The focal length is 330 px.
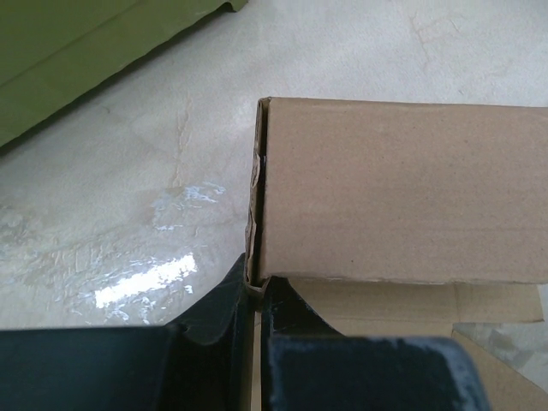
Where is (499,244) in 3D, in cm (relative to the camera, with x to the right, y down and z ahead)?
(6.0, 1.0, 9.0)

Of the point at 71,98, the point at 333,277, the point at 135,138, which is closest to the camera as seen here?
the point at 333,277

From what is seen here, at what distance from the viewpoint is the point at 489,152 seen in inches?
3.85

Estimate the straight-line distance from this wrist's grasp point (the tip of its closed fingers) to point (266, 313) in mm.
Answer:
63

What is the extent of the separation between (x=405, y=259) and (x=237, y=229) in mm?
128

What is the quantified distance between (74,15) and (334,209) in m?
0.141

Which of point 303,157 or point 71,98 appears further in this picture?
point 71,98

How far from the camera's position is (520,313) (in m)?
0.193

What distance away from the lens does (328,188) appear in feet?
0.305

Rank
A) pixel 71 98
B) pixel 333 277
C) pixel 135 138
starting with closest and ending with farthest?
pixel 333 277 < pixel 71 98 < pixel 135 138

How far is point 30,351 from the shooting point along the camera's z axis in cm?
3.2

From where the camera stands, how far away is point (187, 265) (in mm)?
197

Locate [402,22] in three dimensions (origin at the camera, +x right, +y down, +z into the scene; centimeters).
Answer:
(8.5, -12.8, 22.8)

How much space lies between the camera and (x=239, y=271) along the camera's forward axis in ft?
0.399

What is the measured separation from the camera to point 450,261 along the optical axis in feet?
0.290

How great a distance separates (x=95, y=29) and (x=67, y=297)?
0.477 feet

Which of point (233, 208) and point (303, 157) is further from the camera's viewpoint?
point (233, 208)

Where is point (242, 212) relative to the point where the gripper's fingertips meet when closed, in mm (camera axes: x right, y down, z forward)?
(-14, -22, 55)

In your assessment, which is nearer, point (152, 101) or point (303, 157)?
point (303, 157)

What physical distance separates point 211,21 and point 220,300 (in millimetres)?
201

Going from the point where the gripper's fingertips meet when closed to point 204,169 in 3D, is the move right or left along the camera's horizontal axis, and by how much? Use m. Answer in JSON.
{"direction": "left", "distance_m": 0.038}

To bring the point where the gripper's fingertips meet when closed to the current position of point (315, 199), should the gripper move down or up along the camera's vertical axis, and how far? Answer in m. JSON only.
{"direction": "up", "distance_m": 0.027}

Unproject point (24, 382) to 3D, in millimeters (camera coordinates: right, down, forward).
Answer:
(-23, 16, 30)

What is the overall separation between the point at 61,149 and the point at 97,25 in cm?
8.8

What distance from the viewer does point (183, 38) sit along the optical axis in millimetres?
220

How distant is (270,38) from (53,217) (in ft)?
0.584

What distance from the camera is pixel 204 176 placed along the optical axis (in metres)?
0.206
